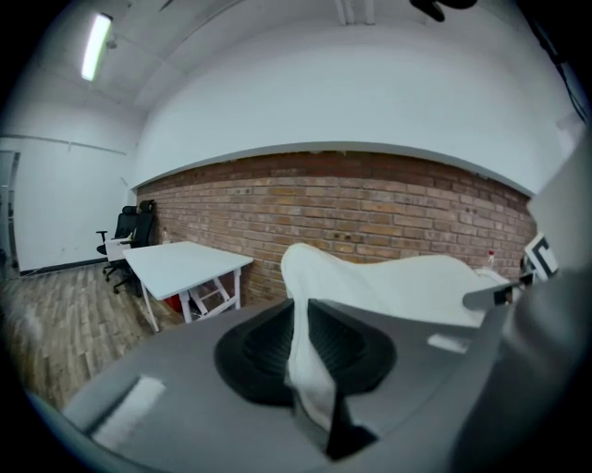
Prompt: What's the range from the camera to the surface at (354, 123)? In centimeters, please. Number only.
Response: 53.4

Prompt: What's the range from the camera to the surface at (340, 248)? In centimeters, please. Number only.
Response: 73.8

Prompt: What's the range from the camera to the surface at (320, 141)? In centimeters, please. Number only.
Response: 59.7

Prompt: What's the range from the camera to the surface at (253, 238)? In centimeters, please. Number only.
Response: 90.0

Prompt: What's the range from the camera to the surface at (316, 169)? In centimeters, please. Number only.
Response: 74.8

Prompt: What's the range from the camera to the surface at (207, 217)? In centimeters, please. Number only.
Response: 102.9

